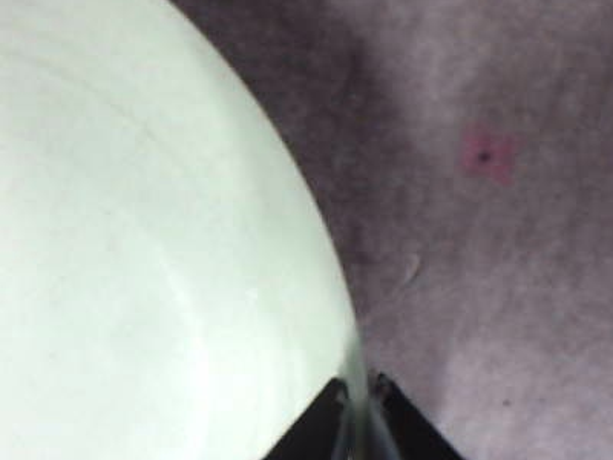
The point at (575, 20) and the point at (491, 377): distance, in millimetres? approximately 74 mm
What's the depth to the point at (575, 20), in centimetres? approximately 12.7 cm
